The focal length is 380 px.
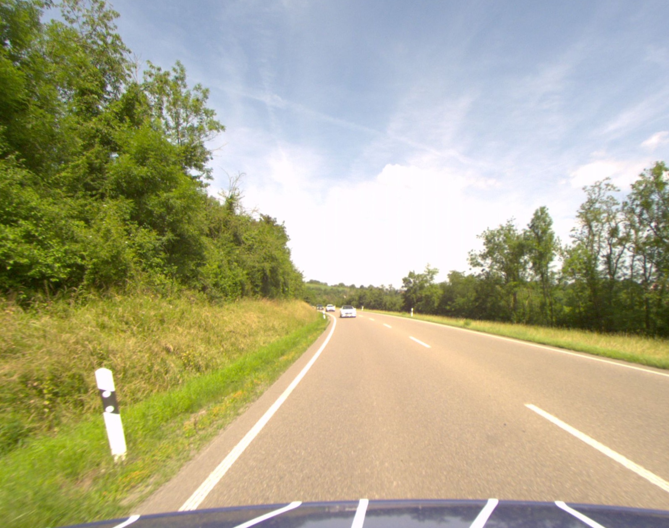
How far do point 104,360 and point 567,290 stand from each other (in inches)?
1823

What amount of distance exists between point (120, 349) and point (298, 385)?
162 inches

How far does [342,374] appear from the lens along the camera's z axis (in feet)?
29.4

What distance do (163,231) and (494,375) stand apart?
510 inches

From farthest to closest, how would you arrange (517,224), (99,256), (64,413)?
1. (517,224)
2. (99,256)
3. (64,413)

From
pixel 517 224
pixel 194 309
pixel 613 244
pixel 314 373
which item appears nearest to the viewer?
pixel 314 373

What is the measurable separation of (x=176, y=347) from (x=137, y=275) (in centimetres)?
462

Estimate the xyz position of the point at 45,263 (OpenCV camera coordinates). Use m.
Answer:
(-6.06, 0.05, 8.68)

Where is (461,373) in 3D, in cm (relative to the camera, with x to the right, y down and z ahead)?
(297, 253, 839)

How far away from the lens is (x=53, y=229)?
9.36m

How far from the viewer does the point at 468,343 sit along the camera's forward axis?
563 inches

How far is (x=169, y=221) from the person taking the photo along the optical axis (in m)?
14.8

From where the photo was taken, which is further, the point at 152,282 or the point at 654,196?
the point at 654,196

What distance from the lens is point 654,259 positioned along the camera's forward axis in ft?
104

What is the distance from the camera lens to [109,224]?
35.6ft

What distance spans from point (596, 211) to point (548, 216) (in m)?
8.31

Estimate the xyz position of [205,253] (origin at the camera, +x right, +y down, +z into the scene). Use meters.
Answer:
(-5.88, -0.38, 18.44)

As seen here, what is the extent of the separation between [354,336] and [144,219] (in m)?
10.7

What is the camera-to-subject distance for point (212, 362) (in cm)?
1056

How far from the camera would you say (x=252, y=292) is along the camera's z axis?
26.7 metres

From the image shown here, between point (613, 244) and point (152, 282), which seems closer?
point (152, 282)

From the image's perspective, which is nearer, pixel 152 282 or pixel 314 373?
pixel 314 373

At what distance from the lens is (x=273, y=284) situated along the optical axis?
33984mm
